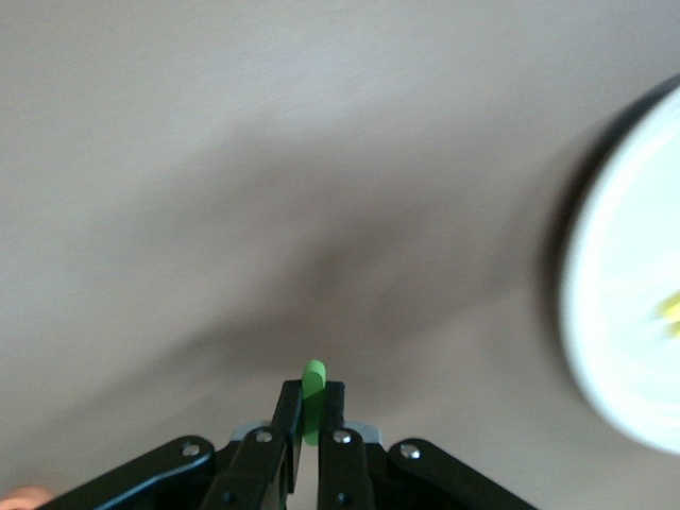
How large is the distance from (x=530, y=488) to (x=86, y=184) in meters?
0.279

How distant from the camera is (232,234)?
18.5cm

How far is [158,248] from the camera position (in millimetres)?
184

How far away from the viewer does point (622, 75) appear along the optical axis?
18.0cm

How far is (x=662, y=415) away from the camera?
0.691 feet

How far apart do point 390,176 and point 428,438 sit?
14.1 centimetres

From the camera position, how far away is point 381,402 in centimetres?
21.3

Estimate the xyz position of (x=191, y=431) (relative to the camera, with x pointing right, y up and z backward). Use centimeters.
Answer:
(-7.7, -8.9, -20.8)

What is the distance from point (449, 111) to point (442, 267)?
0.232ft

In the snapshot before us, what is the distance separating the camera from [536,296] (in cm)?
20.4

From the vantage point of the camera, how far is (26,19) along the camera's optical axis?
158 mm

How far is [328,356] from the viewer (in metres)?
0.204

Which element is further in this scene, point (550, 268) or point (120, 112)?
point (550, 268)

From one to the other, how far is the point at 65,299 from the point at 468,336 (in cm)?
19.2

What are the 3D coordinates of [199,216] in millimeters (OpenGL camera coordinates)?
(-63, 18, -182)

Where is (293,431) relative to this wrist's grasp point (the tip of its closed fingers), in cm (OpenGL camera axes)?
(-0.4, 0.5, 3.6)

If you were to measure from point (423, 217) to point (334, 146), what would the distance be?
0.170ft

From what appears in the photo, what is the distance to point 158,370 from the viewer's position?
0.198 meters

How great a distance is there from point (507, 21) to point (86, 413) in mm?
265

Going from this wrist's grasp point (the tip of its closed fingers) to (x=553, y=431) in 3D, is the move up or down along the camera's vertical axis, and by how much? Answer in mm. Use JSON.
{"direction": "down", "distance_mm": 37}

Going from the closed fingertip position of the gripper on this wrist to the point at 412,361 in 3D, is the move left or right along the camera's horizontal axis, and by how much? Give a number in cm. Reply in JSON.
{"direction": "right", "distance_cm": 4.6}

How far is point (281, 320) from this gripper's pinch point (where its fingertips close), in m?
0.048

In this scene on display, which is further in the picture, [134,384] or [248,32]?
[134,384]

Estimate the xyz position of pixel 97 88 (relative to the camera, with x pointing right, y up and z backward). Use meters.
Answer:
(-0.100, 0.068, -0.166)
